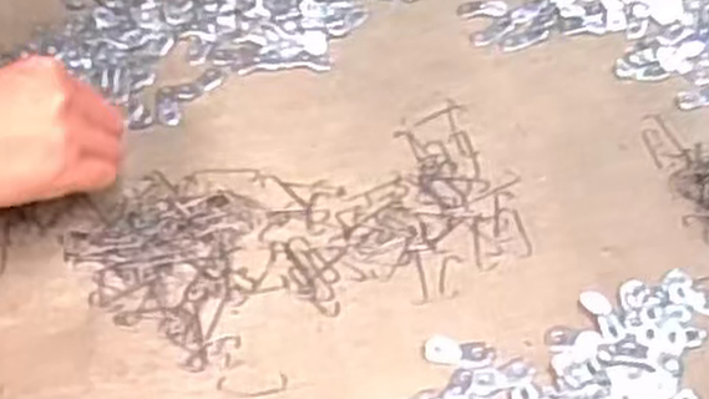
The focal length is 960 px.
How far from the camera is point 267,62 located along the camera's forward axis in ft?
2.29

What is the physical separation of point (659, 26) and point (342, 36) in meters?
0.24

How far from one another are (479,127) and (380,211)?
0.10 meters

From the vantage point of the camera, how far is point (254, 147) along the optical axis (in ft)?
2.11

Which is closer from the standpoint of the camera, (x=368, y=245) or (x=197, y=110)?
(x=368, y=245)

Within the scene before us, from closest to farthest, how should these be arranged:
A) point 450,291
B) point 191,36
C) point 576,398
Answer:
1. point 576,398
2. point 450,291
3. point 191,36

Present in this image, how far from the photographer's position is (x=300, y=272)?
22.61 inches

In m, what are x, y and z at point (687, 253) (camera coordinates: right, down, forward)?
(0.204, 0.033, 0.576)

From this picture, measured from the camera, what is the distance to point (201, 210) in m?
0.60

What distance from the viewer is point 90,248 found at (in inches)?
23.06

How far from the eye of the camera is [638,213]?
0.60 m

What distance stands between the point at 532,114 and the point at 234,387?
0.28 m

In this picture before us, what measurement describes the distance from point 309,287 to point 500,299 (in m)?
0.11

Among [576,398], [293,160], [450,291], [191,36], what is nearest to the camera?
[576,398]

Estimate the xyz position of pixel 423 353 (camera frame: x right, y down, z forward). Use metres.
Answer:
(0.039, 0.087, 0.533)

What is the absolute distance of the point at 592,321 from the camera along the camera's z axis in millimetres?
545

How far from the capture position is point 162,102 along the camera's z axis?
673mm

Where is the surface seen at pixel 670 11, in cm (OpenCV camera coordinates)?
(24.2, -14.3, 72.9)

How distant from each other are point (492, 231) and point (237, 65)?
0.756 ft

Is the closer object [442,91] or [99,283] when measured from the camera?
[99,283]

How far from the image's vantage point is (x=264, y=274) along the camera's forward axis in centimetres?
57.4

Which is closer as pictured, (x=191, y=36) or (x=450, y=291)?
(x=450, y=291)

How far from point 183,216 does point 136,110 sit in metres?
0.11
